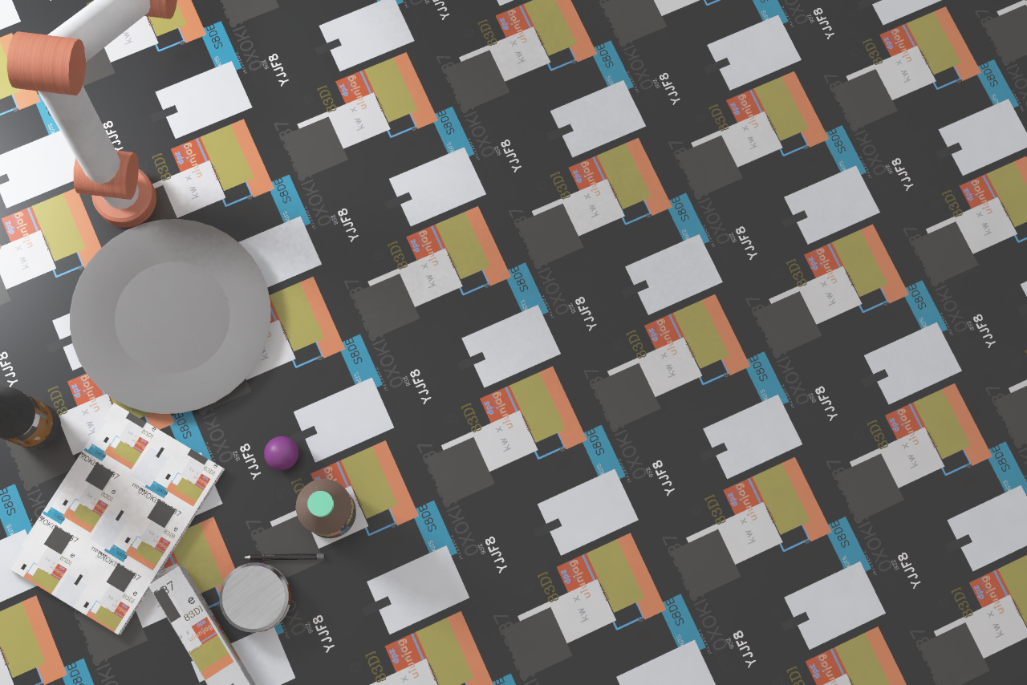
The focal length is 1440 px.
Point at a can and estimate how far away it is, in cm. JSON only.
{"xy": [255, 597], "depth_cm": 176.9}
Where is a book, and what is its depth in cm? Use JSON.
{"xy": [115, 519], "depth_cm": 180.2}
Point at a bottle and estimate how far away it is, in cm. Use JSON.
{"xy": [326, 508], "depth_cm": 169.4}
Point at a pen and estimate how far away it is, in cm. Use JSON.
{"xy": [285, 557], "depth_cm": 180.8}
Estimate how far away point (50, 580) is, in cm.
178.5
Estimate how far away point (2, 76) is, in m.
1.922
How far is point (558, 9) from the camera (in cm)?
197.1
